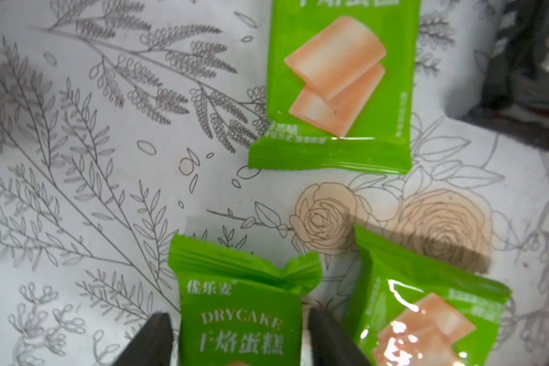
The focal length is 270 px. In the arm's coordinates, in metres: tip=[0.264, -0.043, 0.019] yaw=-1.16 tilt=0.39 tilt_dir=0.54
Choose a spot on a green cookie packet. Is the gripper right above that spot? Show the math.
Green cookie packet: at (233, 347)
Where the gripper would land: (236, 322)
Error right in the image ≈ -0.001 m
Error up in the image ≈ -0.002 m
Image right, in the arm's axes = (cos(yaw), sin(yaw)) = (cos(-1.16), sin(-1.16)) = (0.399, -0.917)
Image up, in the arm's axes = (-sin(yaw), cos(yaw)) = (0.917, 0.399)
Move = error right × image right + error up × image up = -0.001 × (0.399, -0.917) + (-0.002) × (0.917, 0.399) = (-0.002, 0.000) m
Target = tip + move = (0.264, -0.043) + (-0.002, 0.000) = (0.262, -0.043) m
Length of the move = √((-0.002)² + 0.000²) = 0.002 m
Lined up (within 0.02 m)? 0.002 < 0.02, so yes
